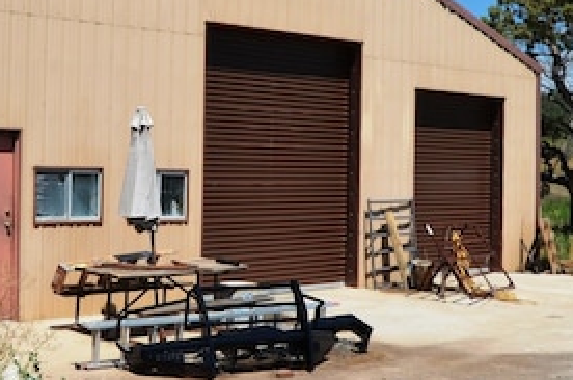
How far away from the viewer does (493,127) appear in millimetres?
19602

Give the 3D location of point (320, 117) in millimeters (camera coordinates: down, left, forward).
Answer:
(-1150, -533, 16349)

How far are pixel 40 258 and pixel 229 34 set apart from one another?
449 centimetres

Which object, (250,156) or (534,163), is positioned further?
(534,163)

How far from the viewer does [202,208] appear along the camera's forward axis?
47.0 feet

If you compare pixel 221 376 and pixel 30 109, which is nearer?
pixel 221 376

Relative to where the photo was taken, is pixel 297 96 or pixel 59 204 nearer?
pixel 59 204

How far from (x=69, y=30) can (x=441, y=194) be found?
27.1 feet

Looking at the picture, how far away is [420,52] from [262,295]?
7341 millimetres

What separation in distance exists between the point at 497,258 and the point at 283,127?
6005 millimetres

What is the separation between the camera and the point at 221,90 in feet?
48.6

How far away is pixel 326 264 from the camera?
16.6 meters

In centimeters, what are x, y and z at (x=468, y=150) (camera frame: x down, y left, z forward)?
(-73, -330, 1913)

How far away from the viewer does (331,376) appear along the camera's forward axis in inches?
379

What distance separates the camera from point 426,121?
1826 centimetres

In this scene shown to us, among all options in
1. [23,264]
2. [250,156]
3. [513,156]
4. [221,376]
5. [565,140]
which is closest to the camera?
[221,376]

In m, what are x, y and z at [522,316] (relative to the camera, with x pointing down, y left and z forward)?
(1.68, -3.13, 14.12)

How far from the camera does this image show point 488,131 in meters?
19.6

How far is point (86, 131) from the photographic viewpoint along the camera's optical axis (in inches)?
506

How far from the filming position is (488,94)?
19084 millimetres

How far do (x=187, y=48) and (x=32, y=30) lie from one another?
2485 mm

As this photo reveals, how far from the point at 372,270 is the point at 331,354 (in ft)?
20.7

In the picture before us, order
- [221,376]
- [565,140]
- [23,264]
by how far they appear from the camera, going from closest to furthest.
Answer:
[221,376] → [23,264] → [565,140]
